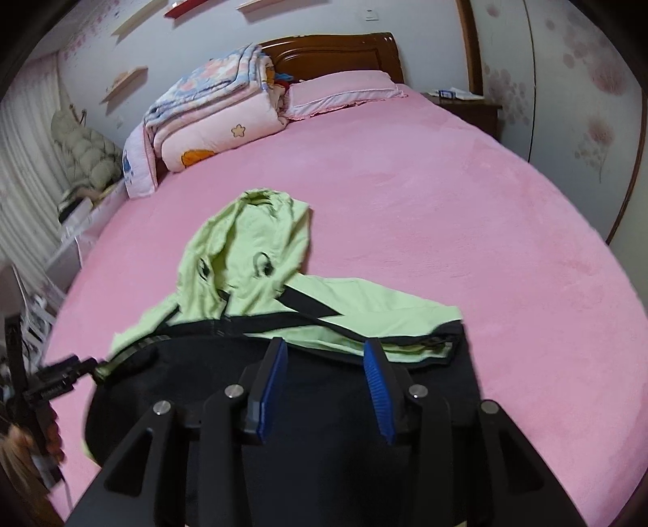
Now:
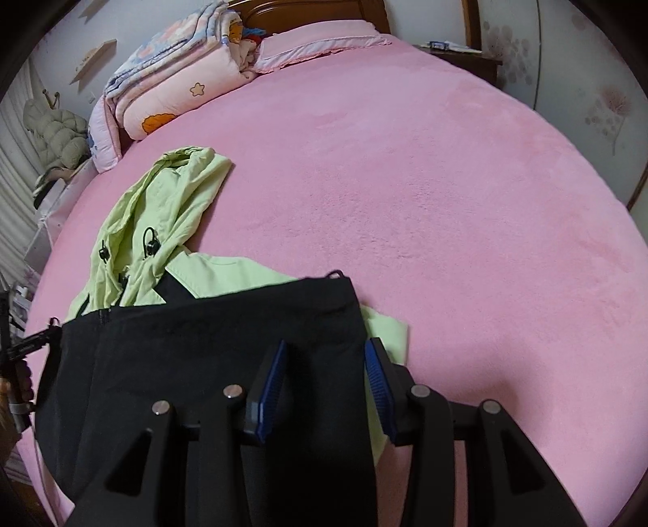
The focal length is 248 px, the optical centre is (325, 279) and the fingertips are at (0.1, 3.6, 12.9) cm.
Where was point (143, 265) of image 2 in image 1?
[256, 282]
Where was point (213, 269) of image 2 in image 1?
[330, 286]
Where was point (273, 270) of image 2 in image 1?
[383, 286]
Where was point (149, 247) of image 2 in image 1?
[265, 268]
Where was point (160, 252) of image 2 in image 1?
[280, 273]
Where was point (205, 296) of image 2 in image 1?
[336, 305]
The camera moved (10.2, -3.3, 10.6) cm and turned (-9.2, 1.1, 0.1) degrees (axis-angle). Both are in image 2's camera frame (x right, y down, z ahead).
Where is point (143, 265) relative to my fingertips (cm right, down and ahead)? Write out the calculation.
Match in image 1: (256, 282)
Lens distortion: too large to triangulate
Estimated depth: about 22.0 cm
Right of the camera: about -20.2 cm
Down from the camera: about -1.6 cm
Offset = (right, down, depth) - fingertips = (-20.2, -1.6, 22.0) - (0.1, 3.6, 12.9) = (-20.3, -5.2, 9.1) cm
Between the fingers? no
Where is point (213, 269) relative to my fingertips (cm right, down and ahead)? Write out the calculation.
Match in image 1: (330, 286)
Lens distortion: too large to triangulate
Estimated depth: about 19.9 cm
Right of the camera: about -9.7 cm
Down from the camera: about -0.8 cm
Offset = (right, down, depth) - fingertips = (-9.7, -0.8, 19.9) - (0.1, 3.6, 12.9) = (-9.8, -4.4, 7.0) cm
Between the fingers? no
